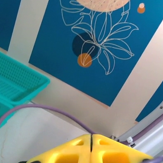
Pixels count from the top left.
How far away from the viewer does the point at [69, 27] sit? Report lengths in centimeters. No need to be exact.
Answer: 64 cm, roughly.
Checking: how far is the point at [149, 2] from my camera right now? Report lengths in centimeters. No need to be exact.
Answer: Close to 54 cm.
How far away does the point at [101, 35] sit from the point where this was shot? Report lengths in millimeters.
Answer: About 621 mm.
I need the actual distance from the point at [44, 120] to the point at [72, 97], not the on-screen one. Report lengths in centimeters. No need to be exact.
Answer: roughly 16 cm
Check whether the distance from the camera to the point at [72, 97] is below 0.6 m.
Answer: no
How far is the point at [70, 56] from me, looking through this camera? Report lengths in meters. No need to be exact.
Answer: About 0.68 m from the camera.
